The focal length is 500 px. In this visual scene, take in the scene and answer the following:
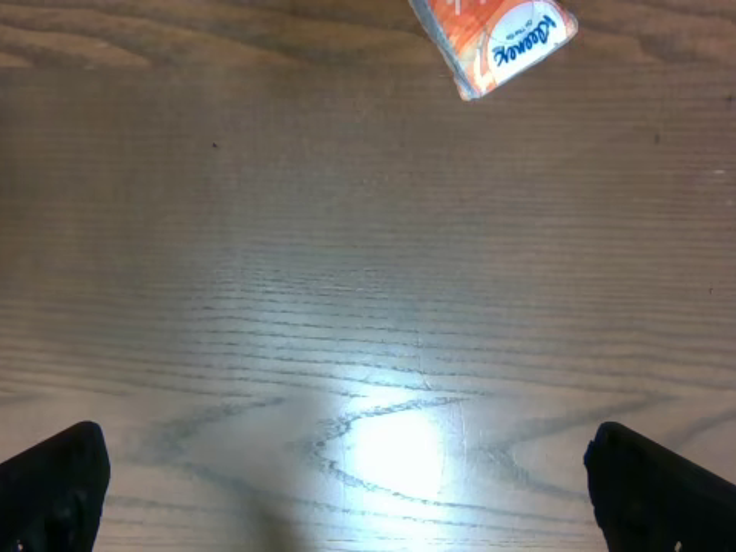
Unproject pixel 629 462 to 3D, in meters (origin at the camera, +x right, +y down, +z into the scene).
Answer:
(0.042, 0.030, 0.081)

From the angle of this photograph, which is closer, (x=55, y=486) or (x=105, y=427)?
(x=55, y=486)

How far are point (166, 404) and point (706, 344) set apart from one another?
31.1cm

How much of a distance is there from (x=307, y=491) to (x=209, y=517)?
0.216ft

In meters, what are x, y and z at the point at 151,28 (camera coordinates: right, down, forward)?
(-0.106, -0.121, 0.237)

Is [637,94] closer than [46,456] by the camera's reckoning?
No

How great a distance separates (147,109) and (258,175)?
6.4 centimetres

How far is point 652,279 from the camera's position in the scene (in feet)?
0.909

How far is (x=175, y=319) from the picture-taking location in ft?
0.899

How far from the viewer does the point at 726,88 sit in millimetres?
254

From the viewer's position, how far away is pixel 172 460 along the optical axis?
0.972 ft

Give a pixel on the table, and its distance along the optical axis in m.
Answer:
(384,445), 0.297 m

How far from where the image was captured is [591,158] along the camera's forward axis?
0.260m

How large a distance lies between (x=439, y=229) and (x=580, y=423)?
14.5 centimetres

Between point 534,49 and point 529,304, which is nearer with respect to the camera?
point 534,49

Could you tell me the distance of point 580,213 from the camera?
267mm

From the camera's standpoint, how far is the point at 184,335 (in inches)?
10.89

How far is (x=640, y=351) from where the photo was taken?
0.287 m
